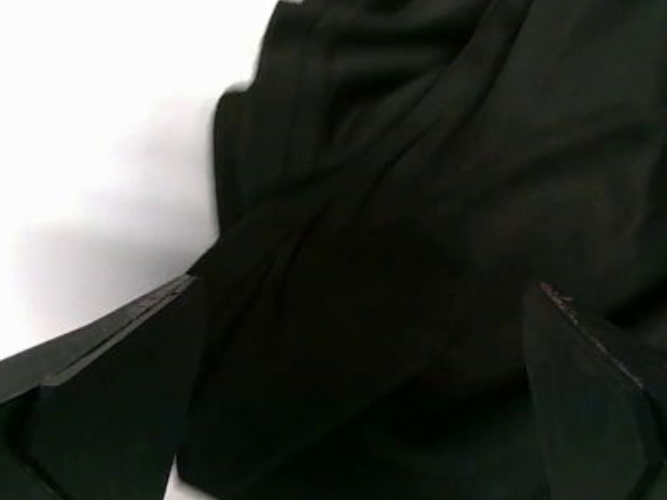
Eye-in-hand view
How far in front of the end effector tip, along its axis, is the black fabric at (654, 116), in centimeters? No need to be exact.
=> To be level with the black fabric at (654, 116), the gripper must still advance 6 cm.
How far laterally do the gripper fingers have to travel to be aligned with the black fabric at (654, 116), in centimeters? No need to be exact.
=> For the fingers to line up with the black fabric at (654, 116), the hand should shift 8 cm right.
